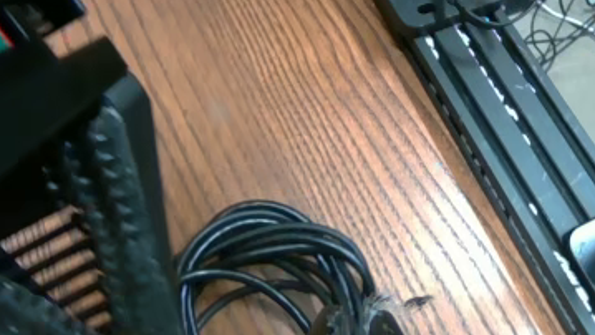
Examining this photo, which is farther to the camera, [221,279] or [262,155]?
[262,155]

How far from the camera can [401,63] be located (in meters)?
0.304

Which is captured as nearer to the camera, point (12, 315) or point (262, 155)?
point (12, 315)

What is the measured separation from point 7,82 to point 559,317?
0.249 m

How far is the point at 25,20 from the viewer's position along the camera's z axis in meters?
0.098

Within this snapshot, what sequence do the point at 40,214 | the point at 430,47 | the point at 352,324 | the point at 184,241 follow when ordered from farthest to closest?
the point at 430,47 > the point at 184,241 > the point at 352,324 > the point at 40,214

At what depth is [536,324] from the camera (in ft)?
0.819

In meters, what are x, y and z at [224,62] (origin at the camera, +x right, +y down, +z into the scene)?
(-0.039, -0.059, 0.304)

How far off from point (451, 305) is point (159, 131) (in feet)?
0.560

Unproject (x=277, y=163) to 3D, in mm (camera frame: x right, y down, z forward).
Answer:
(-9, -2, 281)

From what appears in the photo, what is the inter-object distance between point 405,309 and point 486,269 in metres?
0.046

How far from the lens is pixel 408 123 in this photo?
0.951ft

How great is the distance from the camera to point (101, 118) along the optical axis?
11.0cm

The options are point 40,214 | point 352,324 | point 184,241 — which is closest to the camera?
point 40,214

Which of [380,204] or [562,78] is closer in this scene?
[380,204]

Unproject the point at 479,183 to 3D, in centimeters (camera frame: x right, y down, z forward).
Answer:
(9.6, 0.8, 27.6)

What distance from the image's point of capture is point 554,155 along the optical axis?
10.29 inches

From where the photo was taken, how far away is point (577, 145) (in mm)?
265

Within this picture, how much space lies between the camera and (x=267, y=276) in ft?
0.848

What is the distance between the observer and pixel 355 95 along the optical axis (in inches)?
11.69

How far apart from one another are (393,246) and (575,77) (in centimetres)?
129.6

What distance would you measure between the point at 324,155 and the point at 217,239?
71 mm
